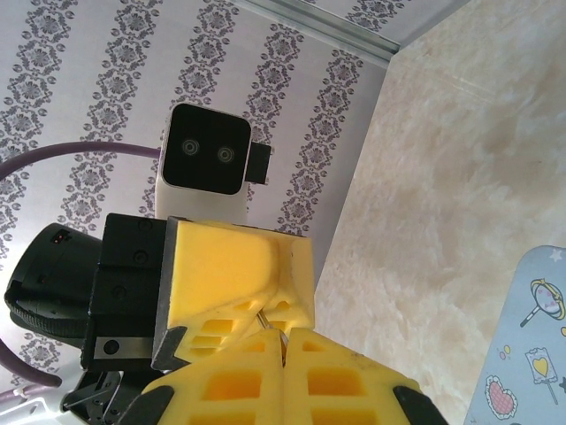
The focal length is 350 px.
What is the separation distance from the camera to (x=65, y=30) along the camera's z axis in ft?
1.996

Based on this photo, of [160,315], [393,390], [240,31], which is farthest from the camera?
[240,31]

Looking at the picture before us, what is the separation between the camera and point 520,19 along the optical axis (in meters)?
0.348

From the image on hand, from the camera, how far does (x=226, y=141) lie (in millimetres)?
183

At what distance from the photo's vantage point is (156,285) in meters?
0.158

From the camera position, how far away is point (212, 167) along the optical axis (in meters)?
0.183

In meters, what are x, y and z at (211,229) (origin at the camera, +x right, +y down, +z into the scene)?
(-0.021, 0.004, 0.105)

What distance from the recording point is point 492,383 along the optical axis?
0.580 ft

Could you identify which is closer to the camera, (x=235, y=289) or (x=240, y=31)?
(x=235, y=289)

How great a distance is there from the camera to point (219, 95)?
2.196ft

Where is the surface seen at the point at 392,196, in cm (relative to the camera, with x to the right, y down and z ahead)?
(15.6, -2.9, 49.9)

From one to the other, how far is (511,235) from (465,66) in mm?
238

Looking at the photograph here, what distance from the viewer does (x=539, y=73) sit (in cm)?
30.3

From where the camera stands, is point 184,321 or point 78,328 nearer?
point 184,321

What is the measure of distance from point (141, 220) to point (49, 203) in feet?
1.975

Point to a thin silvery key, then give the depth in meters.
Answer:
(264, 319), 0.106 meters

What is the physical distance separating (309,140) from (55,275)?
0.574 meters

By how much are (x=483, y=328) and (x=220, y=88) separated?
587mm
